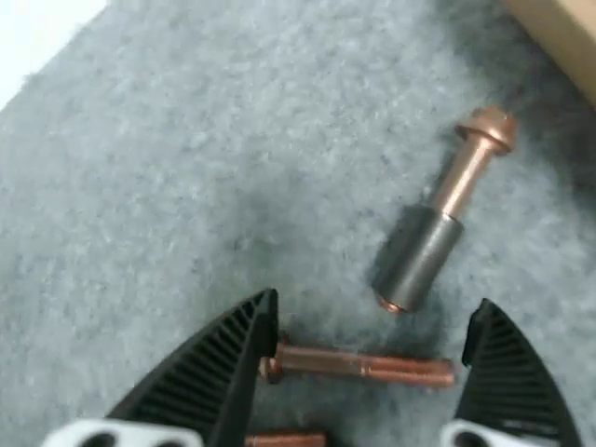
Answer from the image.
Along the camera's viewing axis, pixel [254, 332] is 4 inches out.
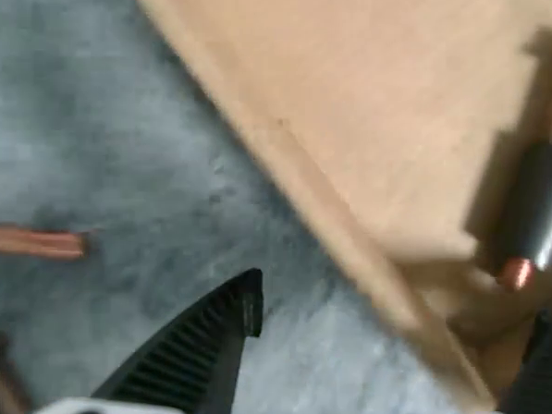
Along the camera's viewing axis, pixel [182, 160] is 6 inches out.
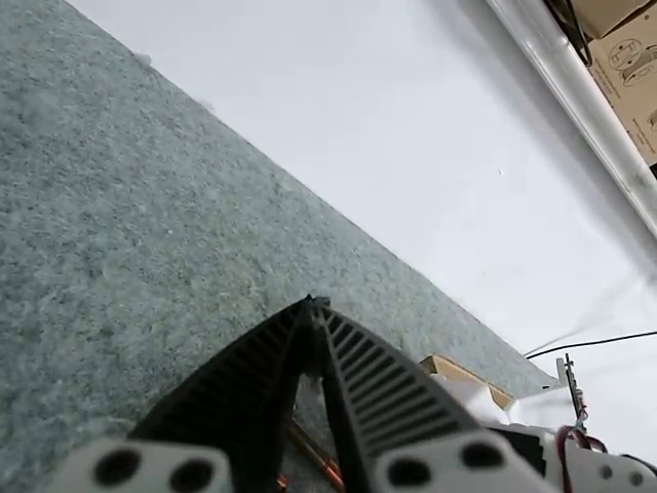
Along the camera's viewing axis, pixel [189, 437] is 3 inches out.
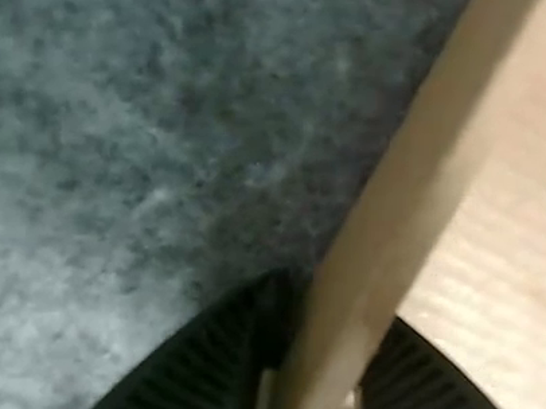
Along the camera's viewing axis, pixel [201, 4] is 3 inches out.
